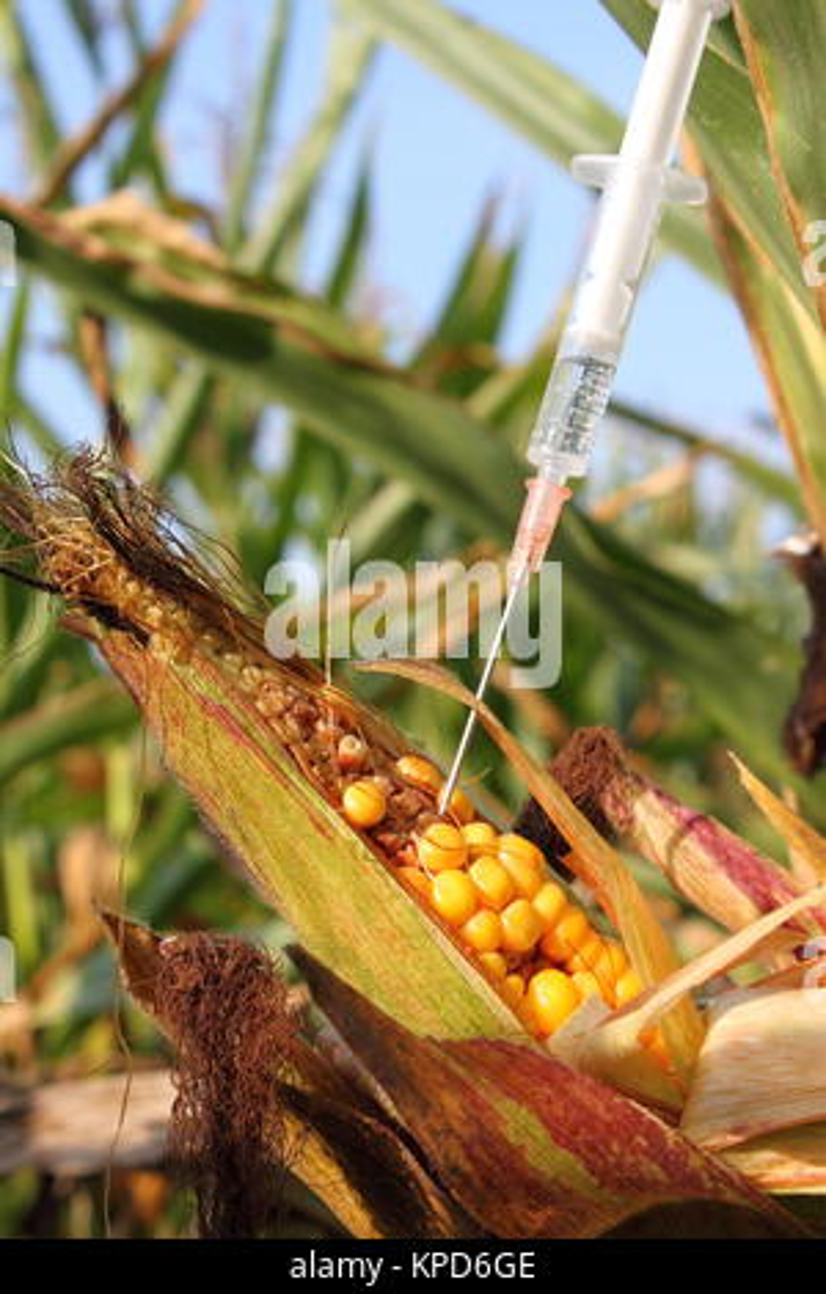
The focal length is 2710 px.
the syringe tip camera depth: 445 mm
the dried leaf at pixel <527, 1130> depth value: 374 mm
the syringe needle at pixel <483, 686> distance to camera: 410 mm
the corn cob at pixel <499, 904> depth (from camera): 411 mm
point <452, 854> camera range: 410 mm
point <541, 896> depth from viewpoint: 418 mm
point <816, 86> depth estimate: 424 mm
